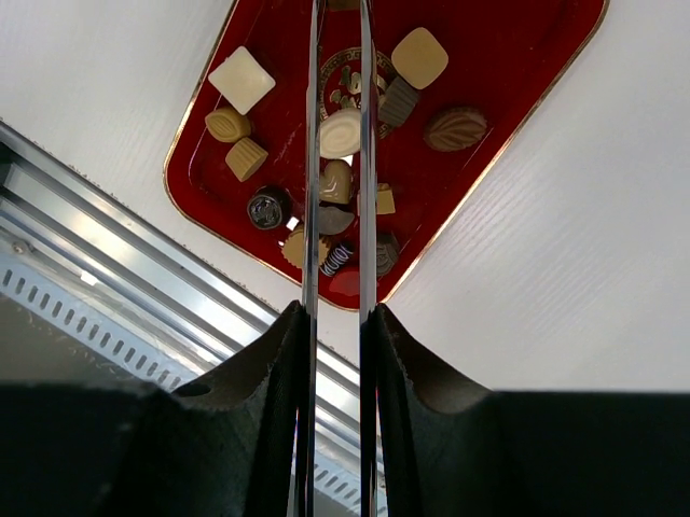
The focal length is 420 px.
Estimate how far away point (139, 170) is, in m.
0.284
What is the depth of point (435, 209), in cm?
26.8
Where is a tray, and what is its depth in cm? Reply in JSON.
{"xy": [509, 47], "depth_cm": 23.1}
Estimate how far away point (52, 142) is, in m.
0.283
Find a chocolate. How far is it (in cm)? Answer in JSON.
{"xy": [270, 205], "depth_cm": 26.8}
